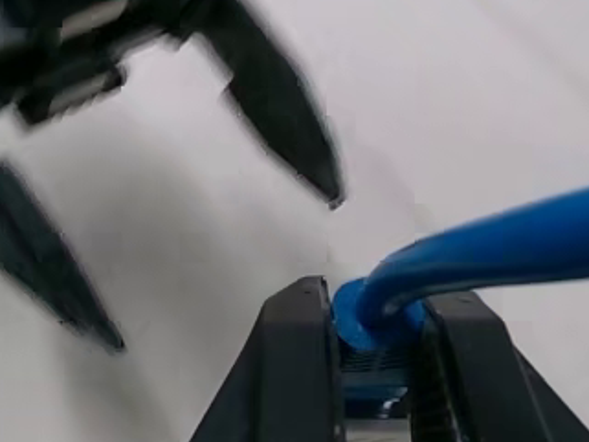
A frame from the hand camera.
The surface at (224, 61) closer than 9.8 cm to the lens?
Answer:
no
